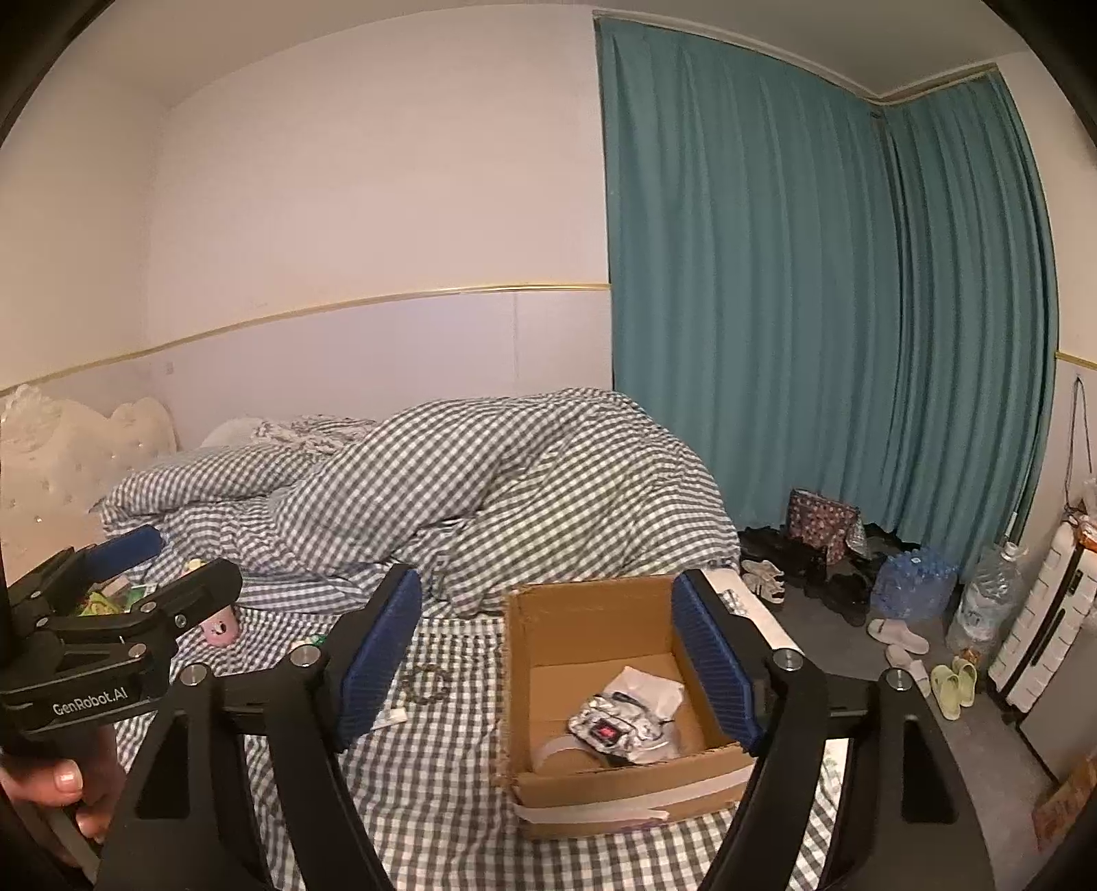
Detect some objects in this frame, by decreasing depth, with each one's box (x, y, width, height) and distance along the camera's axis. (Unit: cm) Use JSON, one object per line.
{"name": "white shoe", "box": [742, 572, 42, 37], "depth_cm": 146.0}
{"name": "checkered blanket", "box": [102, 391, 636, 500], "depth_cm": 68.8}
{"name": "cardboard box", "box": [503, 576, 251, 262], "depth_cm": 53.4}

